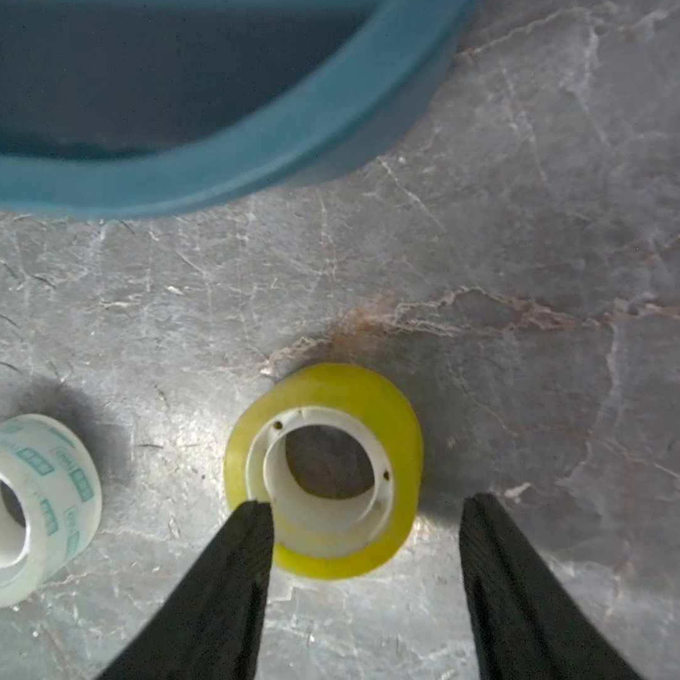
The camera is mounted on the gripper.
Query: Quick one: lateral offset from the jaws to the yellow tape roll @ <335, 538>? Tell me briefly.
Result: Roughly 0.8 cm to the left.
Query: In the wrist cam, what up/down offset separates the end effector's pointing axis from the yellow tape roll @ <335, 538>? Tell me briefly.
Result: That's 0.4 cm down, gripper frame.
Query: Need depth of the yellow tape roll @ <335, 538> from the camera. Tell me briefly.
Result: I'd say 9.9 cm.
